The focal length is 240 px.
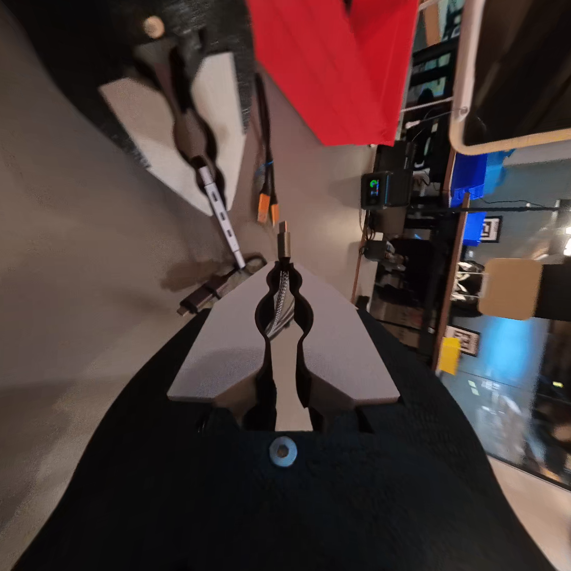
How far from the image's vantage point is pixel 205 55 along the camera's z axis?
116 millimetres

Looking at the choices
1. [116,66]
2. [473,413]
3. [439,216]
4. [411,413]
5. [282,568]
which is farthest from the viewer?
[473,413]

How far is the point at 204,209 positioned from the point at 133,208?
5.0 cm

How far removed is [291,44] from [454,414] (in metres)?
0.30

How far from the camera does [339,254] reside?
488mm

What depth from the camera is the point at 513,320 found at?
304.0 centimetres

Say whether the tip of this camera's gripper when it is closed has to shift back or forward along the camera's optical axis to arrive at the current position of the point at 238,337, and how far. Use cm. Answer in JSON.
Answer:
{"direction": "back", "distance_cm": 7.0}

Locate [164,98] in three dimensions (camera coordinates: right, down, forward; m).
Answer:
(-0.061, -0.094, 0.121)

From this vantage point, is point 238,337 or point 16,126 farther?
point 16,126

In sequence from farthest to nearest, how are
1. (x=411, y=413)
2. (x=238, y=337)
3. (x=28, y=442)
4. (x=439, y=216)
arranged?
1. (x=439, y=216)
2. (x=28, y=442)
3. (x=238, y=337)
4. (x=411, y=413)

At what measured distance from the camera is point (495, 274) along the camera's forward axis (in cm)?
141.3

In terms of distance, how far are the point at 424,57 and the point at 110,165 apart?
944mm

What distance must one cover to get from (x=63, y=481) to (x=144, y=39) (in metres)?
0.27

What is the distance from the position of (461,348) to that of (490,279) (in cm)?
120.0

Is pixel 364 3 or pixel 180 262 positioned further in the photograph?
pixel 364 3

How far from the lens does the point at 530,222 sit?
2.98 m

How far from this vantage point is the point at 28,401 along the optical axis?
0.481 feet

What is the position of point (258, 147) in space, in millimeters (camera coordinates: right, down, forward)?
(-30, -155, 269)

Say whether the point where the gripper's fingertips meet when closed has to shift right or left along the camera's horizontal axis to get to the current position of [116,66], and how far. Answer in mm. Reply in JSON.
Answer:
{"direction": "left", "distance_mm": 73}

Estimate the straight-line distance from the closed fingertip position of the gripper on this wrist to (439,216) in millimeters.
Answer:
1878

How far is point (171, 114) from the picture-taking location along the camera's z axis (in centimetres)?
12.7

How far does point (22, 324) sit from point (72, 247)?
2.04 inches

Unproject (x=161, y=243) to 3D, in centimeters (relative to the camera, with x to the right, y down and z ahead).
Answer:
(-10.2, -3.4, 19.7)

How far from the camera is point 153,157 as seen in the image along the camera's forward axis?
0.453 ft

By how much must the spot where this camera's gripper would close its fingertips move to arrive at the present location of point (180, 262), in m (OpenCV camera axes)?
(-0.093, -0.007, 0.060)

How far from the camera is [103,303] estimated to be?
0.17 m

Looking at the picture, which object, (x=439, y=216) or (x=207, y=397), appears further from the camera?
(x=439, y=216)
